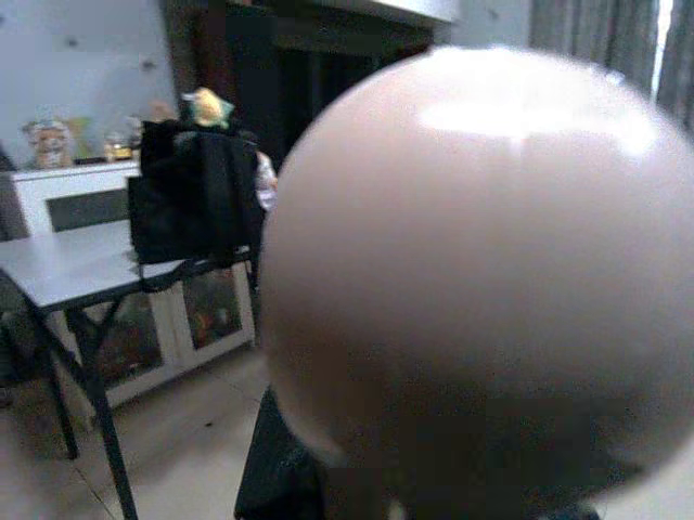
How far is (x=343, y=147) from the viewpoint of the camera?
0.207 ft

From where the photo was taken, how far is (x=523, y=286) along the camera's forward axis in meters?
0.051

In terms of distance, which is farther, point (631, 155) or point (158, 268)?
point (158, 268)

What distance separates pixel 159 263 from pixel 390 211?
0.869 metres

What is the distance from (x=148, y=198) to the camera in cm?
82.3

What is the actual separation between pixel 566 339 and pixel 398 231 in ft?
0.077

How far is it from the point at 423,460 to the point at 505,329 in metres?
0.023

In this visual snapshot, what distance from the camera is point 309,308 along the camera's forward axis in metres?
0.062

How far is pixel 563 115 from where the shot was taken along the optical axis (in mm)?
56

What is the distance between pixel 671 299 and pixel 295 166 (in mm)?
56

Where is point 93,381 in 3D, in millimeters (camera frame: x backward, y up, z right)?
(-787, -219, -456)

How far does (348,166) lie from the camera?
6.1 cm

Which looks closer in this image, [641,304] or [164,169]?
[641,304]

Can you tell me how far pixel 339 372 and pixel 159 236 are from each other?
2.787ft

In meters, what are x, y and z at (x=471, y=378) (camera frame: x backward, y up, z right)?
(-0.053, -0.014, 0.015)

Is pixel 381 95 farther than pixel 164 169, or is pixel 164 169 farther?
pixel 164 169

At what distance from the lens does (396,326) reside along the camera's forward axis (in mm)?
54

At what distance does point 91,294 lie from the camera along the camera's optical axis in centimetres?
72.5

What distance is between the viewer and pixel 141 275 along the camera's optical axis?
785mm

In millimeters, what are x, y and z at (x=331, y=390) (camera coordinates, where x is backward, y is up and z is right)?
(-65, -19, -3)
